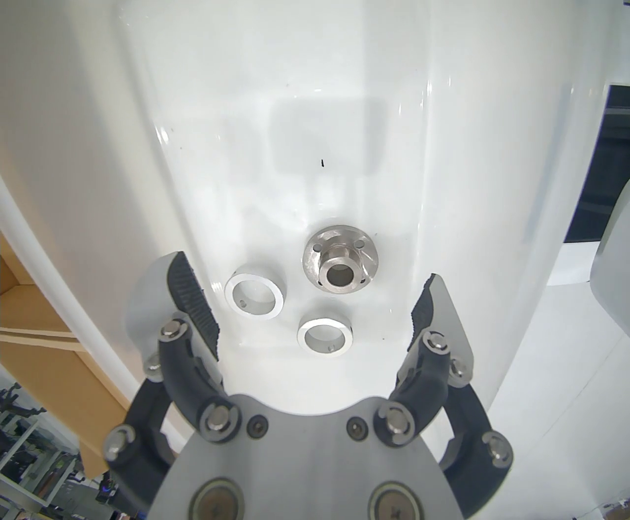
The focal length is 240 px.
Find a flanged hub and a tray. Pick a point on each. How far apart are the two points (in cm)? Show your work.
Flanged hub: at (341, 266), depth ~ 16.6 cm
Tray: at (197, 147), depth ~ 15.3 cm
Offset in the image plane ~ 12.5 cm
Depth offset = 16.6 - 15.3 = 1.3 cm
Total distance = sqrt(offset in the image plane**2 + depth offset**2) = sqrt(12.5**2 + 1.3**2) = 12.6 cm
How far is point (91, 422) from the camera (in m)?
0.314
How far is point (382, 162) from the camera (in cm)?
14.8
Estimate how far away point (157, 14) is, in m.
0.118
